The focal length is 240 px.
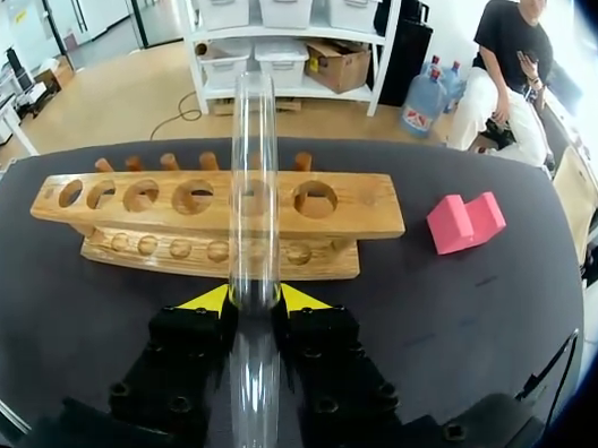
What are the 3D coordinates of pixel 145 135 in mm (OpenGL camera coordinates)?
(-1015, 587, -1282)

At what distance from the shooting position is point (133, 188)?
108mm

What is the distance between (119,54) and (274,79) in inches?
113.64

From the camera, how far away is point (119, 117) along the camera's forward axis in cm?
136.3

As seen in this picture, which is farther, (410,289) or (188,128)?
(188,128)

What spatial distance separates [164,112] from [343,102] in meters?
1.30

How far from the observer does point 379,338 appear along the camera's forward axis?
0.16 meters

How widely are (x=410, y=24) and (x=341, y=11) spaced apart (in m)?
0.51

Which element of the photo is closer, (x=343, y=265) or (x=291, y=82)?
(x=343, y=265)

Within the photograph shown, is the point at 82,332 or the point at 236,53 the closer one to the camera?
the point at 82,332

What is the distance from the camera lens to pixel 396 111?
5.095 ft

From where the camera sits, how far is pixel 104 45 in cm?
197.6

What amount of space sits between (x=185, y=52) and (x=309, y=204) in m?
2.86

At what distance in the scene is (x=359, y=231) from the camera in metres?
0.11

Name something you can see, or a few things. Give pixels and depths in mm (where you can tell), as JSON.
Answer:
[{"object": "pink notched block", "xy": [467, 223]}, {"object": "light wooden test tube rack", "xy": [366, 214], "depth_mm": 112}, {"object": "clear glass test tube", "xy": [254, 162]}, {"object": "dark worktop", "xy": [50, 310]}]

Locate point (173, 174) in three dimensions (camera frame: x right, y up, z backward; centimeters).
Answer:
(-6.6, 2.6, -11.4)

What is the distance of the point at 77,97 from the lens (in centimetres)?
150.9

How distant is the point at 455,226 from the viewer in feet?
0.57
